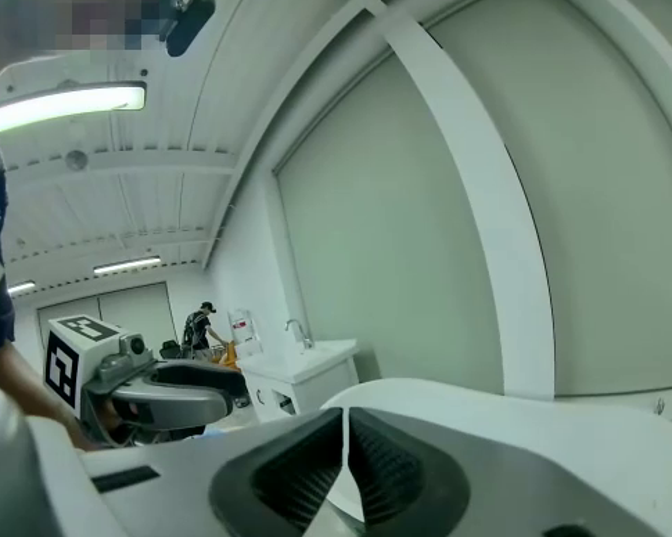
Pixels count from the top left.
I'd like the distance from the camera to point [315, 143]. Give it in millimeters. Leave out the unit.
1586
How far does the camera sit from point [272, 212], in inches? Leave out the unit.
75.4
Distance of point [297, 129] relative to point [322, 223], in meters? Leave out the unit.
0.848
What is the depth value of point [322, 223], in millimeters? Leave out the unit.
1571
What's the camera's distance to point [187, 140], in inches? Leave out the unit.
64.3
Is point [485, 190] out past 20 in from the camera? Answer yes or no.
Yes
